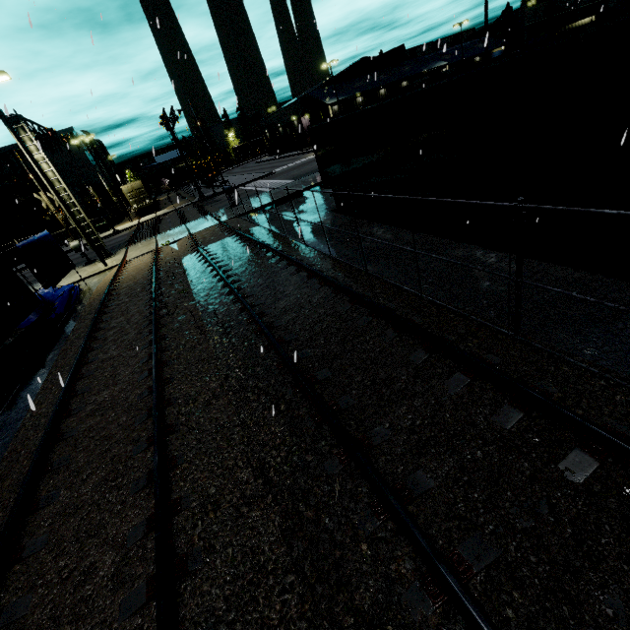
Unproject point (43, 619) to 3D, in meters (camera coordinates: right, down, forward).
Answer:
(-2.92, 3.28, 3.39)

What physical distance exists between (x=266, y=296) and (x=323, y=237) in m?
4.50

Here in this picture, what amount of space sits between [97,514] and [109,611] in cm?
140

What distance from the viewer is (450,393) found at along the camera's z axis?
14.1 feet

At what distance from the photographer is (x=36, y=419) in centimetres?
693

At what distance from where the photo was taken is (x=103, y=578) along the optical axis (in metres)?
3.57

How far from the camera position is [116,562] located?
3680 millimetres

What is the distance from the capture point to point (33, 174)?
57.0m

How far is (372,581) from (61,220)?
86.3ft

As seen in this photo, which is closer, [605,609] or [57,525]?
[605,609]

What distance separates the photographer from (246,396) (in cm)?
561

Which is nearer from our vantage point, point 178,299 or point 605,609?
point 605,609

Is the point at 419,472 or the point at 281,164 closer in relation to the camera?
the point at 419,472

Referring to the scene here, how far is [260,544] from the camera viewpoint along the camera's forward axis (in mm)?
3451

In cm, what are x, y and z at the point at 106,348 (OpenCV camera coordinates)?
(-590, 96, 893)

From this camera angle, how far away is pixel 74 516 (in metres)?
4.41

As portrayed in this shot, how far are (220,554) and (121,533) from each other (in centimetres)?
153

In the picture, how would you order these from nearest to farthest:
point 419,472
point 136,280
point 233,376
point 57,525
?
point 419,472 < point 57,525 < point 233,376 < point 136,280

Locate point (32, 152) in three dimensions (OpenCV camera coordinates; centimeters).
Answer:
(-1661, -959, 1855)

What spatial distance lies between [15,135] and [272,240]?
48.9ft

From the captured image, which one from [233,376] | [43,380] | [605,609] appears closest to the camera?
[605,609]

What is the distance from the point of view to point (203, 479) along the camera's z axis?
429 cm

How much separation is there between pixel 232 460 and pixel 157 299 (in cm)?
826
